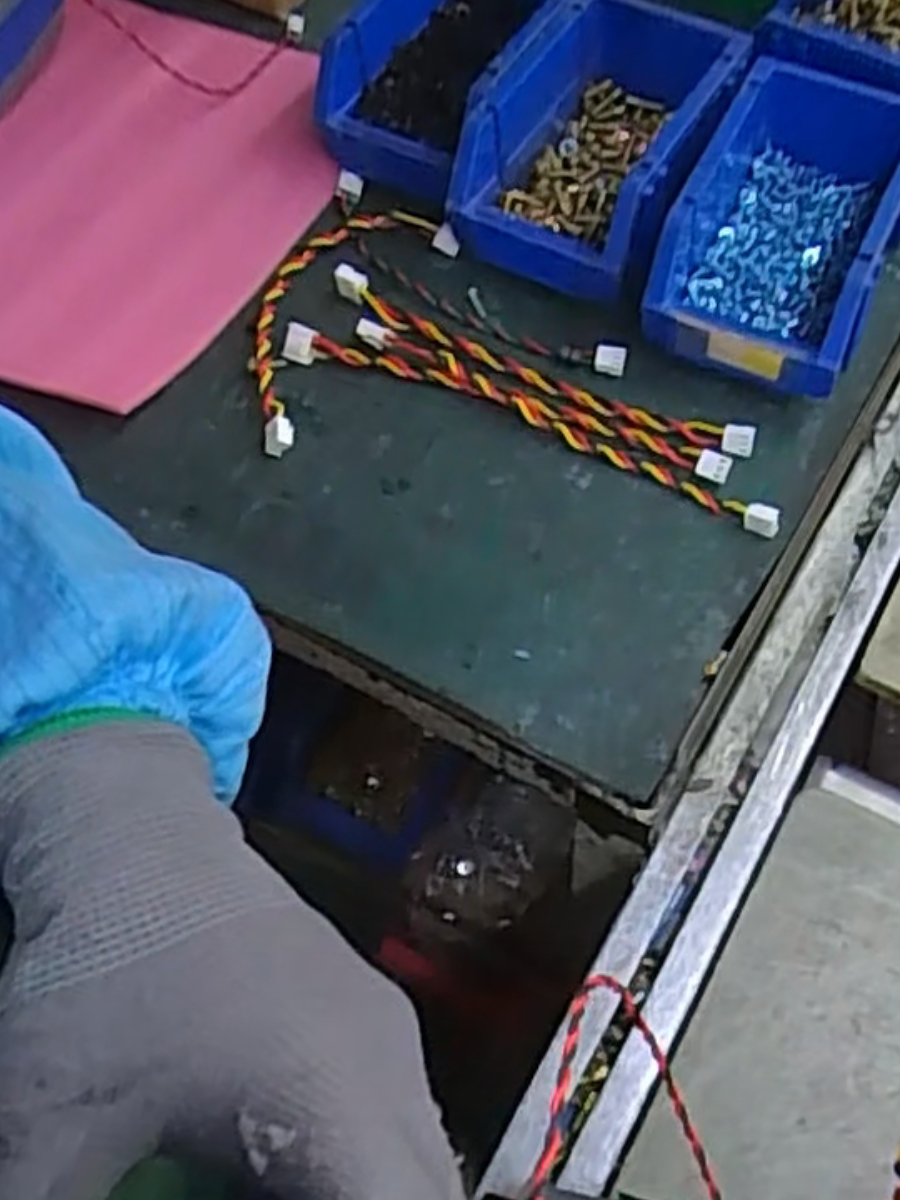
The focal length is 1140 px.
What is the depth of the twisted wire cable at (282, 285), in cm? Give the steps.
Endpoints: (425, 218), (264, 451)
Real size ≈ 14.7 cm
Size in pixels = √((425 − 264)² + (451 − 218)²) = 283 px
Distance = focal length × real size / size in pixels = 1140 × 14.7 / 283 = 59.2 cm
